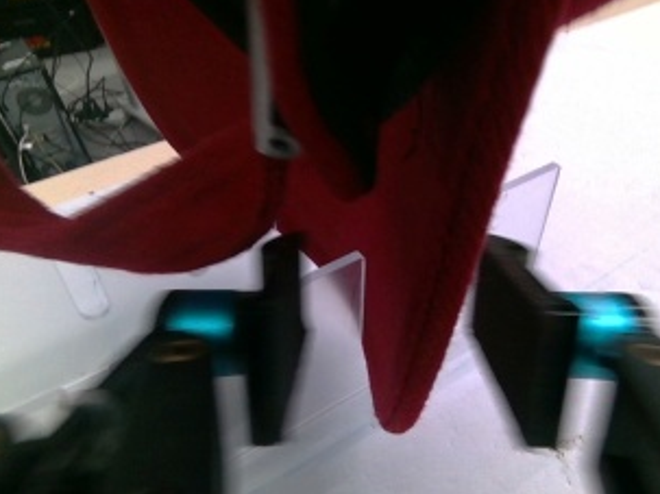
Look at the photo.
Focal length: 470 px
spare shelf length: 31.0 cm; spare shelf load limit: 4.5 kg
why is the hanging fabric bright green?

it's not green, it's dark red

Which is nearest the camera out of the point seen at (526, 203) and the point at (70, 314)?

point seen at (526, 203)

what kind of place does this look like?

it looks like an indoor workspace with pale surfaces and some computer gear and cables in the background.

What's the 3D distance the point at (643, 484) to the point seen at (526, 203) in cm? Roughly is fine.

11

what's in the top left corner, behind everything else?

a computer tower and tangled cables

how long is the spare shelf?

the spare shelf is 31.0 cm long.

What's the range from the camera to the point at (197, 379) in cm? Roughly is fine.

6

